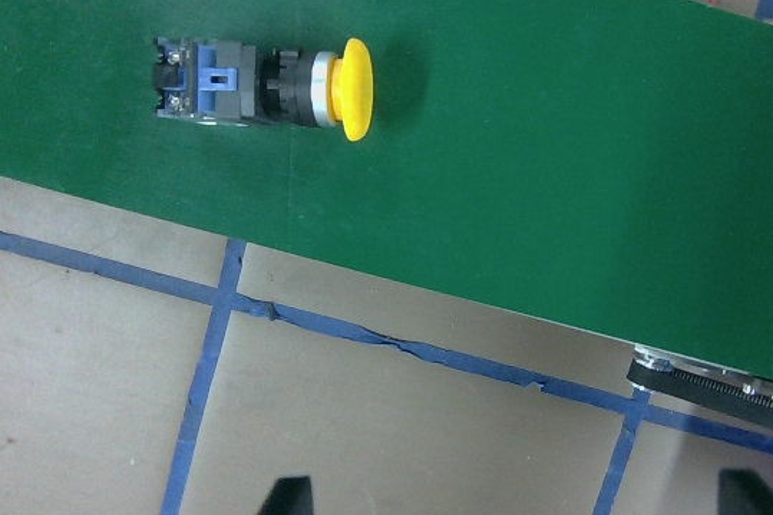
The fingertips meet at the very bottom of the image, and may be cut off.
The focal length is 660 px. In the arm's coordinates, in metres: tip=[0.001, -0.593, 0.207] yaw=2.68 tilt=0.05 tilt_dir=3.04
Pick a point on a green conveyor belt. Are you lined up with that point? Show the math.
Green conveyor belt: at (604, 154)
Going straight down, the gripper lands at: (469, 325)
Error right in the picture ~ 0.055 m
Error up in the picture ~ 0.088 m
Picture right, in the arm's axes = (cos(yaw), sin(yaw)) = (cos(2.68), sin(2.68)) = (-0.895, 0.445)
Picture up, in the arm's axes = (-sin(yaw), cos(yaw)) = (-0.445, -0.895)
Move = error right * picture right + error up * picture up = 0.055 * (-0.895, 0.445) + 0.088 * (-0.445, -0.895) = (-0.088, -0.054) m
Target = tip + move = (0.001, -0.593) + (-0.088, -0.054) = (-0.087, -0.647) m
Distance to move = sqrt((-0.088)**2 + (-0.054)**2) = 0.103 m
Lined up (within 0.02 m)? 0.103 >= 0.02, so no
